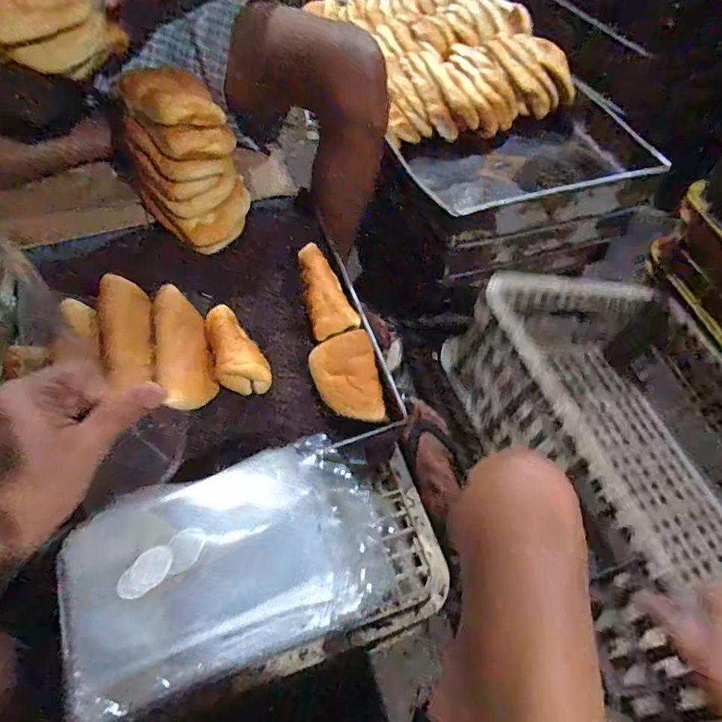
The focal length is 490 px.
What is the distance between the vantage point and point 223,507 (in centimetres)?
49.8

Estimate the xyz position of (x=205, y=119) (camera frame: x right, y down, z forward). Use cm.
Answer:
(-19.3, -29.8, 61.0)

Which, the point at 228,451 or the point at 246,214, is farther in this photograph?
the point at 246,214

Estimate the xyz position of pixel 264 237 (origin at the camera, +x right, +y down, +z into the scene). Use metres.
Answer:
(-0.149, -0.191, 0.763)

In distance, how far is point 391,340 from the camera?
3.052 feet

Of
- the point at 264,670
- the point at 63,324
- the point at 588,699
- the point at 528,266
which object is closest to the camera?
the point at 588,699

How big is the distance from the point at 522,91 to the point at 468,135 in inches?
4.51

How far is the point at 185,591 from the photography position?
46.3 cm

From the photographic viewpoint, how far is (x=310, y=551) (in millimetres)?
493

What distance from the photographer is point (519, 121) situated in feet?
2.928

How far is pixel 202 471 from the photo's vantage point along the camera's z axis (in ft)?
1.897

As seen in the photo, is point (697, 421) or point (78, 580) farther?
point (697, 421)

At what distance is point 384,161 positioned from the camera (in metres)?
0.786

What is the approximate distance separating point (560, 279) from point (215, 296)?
48.4 centimetres

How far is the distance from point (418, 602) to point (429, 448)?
0.876 feet

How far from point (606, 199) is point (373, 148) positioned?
0.357 m

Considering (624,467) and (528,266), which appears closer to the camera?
(624,467)

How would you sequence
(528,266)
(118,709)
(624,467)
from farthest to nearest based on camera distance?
1. (528,266)
2. (624,467)
3. (118,709)

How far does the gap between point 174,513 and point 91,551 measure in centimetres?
7.9

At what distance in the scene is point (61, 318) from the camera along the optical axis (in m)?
0.562

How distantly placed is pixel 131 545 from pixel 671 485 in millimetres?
706

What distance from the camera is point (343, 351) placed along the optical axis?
0.616 m

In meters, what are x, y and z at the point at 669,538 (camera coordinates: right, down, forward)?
(0.402, 0.232, 0.643)
